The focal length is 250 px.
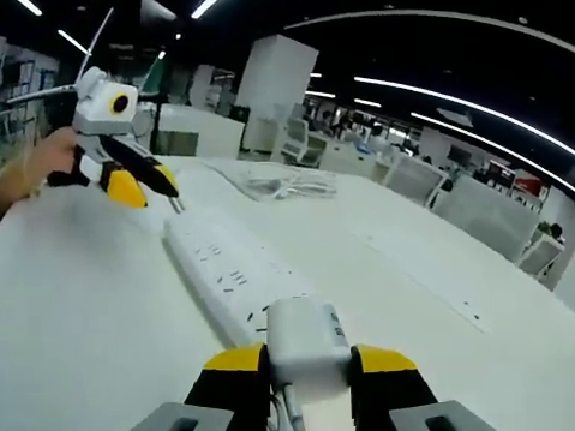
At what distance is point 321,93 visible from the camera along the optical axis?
17.211ft

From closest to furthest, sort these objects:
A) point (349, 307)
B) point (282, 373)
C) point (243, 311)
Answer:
point (282, 373) → point (243, 311) → point (349, 307)

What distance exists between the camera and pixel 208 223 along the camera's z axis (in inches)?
11.28

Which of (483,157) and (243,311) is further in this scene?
(483,157)

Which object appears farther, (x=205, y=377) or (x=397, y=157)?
(x=397, y=157)

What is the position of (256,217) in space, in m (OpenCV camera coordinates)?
(-0.050, 0.003, 0.402)

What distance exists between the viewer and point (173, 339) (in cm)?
16.3

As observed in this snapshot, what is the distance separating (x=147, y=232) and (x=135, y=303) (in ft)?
0.41

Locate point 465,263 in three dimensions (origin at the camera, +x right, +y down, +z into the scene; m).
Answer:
(0.393, 0.101, 0.455)

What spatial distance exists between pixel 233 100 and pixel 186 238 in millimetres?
5237

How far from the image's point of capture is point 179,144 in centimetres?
188.4

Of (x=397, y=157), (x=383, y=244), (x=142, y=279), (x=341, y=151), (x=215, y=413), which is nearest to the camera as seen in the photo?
(x=215, y=413)

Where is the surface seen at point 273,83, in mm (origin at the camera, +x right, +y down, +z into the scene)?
(-314, -2479, 4298)

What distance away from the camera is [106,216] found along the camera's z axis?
0.28m

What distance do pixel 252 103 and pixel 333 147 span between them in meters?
2.23

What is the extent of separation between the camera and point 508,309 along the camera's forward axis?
0.31 meters

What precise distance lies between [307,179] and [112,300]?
465mm

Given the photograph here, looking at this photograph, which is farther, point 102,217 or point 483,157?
point 483,157

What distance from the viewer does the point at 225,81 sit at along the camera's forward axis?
4.80 metres

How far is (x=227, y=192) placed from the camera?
0.47 m

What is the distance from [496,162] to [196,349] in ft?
17.85

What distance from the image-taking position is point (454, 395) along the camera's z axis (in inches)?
5.81

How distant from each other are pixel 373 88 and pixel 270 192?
5209 mm
